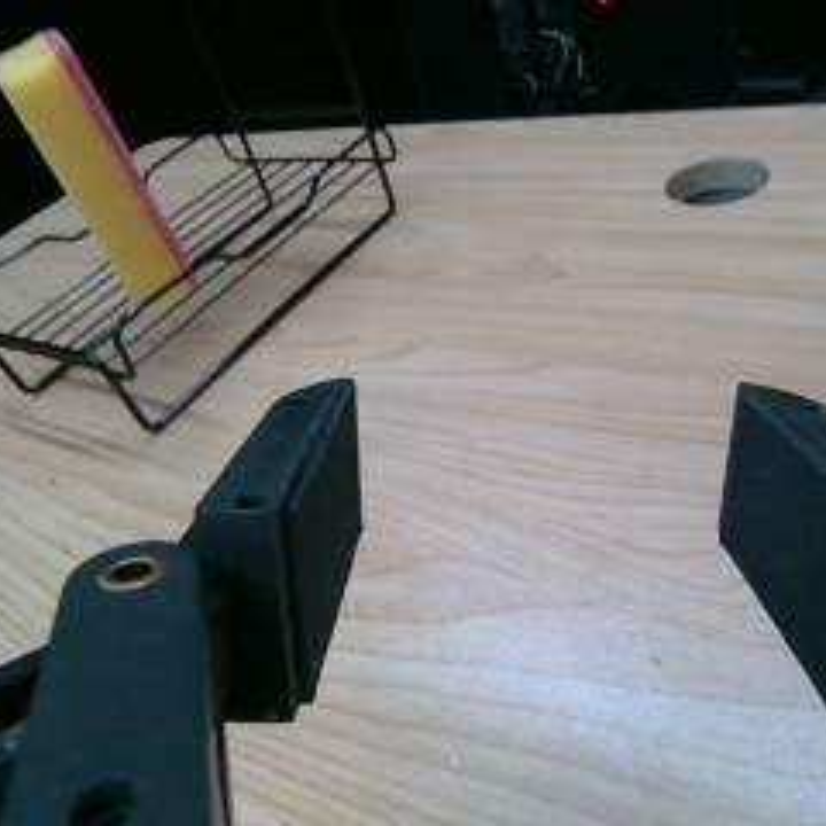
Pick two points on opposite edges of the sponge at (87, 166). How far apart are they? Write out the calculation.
True span ≈ 2.9 cm
Edges: (62, 182), (124, 144)
Apparent span = sqrt((124 - 62)^2 + (182 - 144)^2) = 73 px
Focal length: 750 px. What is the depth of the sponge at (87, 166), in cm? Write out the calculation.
Distance = focal length * true span / apparent span = 750 * 2.9 / 73 = 29.8 cm
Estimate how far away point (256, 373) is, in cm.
34.8
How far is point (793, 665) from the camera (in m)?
0.185
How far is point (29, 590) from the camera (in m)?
0.277
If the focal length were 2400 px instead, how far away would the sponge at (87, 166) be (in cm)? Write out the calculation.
Distance = focal length * true span / apparent span = 2400 * 2.9 / 73 = 95.3 cm
